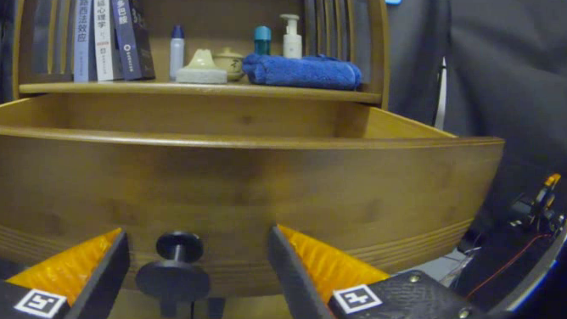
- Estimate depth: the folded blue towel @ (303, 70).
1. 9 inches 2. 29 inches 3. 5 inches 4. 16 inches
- 4
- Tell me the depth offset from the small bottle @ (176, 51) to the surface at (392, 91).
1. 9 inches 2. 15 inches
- 2
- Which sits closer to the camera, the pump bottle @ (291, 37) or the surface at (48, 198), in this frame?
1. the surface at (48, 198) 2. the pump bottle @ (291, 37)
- 1
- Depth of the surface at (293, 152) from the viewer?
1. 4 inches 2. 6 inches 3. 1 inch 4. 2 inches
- 2
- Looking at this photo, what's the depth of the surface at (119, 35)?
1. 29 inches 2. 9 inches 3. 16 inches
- 3
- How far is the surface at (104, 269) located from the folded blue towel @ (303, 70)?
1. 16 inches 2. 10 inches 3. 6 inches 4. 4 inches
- 1
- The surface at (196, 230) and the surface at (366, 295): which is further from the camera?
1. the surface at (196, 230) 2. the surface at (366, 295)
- 1
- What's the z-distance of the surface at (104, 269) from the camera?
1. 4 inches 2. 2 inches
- 1
